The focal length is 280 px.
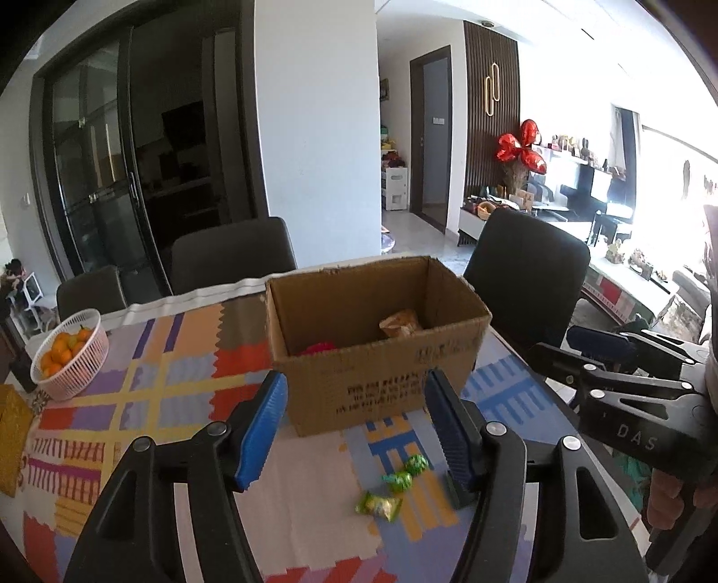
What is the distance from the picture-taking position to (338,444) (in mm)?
311

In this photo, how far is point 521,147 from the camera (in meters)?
1.960

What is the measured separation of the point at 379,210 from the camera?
4.756 ft

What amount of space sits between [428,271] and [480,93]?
250.4 centimetres

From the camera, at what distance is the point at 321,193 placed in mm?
1316

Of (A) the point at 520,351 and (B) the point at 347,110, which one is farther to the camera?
(B) the point at 347,110

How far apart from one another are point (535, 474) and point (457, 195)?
277.4cm

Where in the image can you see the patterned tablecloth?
(148, 386)

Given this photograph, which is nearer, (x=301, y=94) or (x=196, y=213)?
(x=301, y=94)

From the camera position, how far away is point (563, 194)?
8.963 feet

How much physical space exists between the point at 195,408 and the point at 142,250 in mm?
1463

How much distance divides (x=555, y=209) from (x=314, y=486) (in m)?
3.688

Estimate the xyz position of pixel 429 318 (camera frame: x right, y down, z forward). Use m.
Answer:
(0.116, 0.021, 0.420)

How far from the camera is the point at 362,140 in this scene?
120.7 centimetres

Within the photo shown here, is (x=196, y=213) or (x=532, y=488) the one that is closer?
(x=532, y=488)

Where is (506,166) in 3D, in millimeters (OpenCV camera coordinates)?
(1468, -1355, 2146)

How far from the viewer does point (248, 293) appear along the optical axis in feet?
1.996

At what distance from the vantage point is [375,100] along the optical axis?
109.7cm
